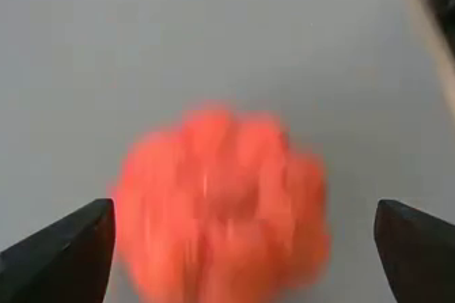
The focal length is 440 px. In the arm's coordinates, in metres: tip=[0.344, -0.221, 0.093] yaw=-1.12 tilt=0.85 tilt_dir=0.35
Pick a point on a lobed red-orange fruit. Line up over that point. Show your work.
Lobed red-orange fruit: pixel (222, 231)
Going straight down, the gripper lands at: (231, 246)
Offset right in the image ~ -0.003 m
Offset up in the image ~ 0.005 m
Image right, in the arm's axes = (cos(yaw), sin(yaw)) = (cos(-1.12), sin(-1.12)) = (0.436, -0.900)
Image up, in the arm's axes = (-sin(yaw), cos(yaw)) = (0.900, 0.436)
Move = offset right * image right + offset up * image up = -0.003 * (0.436, -0.900) + 0.005 * (0.900, 0.436) = (0.003, 0.005) m
New position = tip + move = (0.344, -0.221) + (0.003, 0.005) = (0.347, -0.216) m
Distance to move = sqrt(0.003**2 + 0.005**2) = 0.006 m
Already lined up (within 0.02 m)? 0.006 < 0.02, so yes
